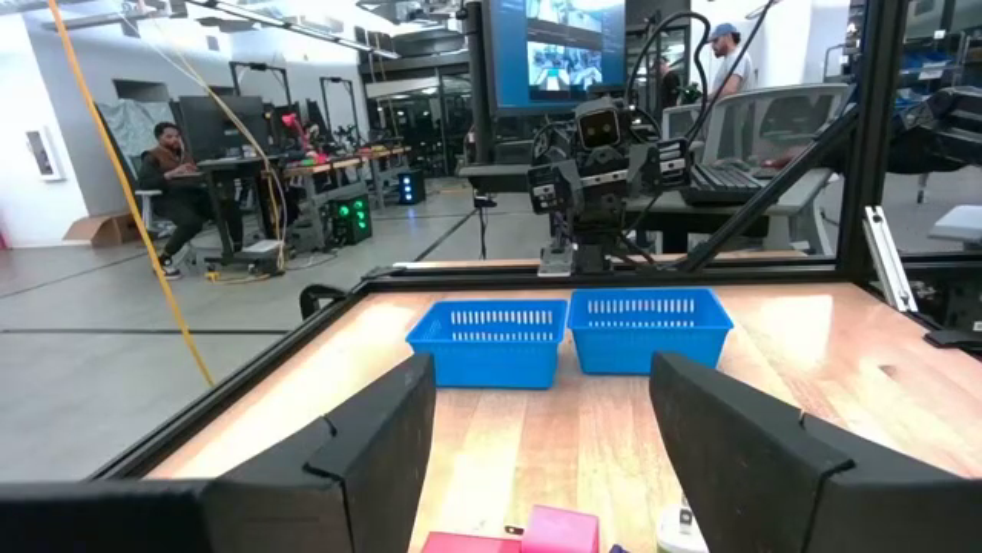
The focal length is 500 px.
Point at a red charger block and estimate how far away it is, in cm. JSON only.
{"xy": [563, 530], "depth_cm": 28.2}
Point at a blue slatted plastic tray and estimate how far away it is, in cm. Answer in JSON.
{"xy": [493, 355], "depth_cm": 46.7}
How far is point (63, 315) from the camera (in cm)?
357.7
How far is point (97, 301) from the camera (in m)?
3.843
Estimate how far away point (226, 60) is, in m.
5.026
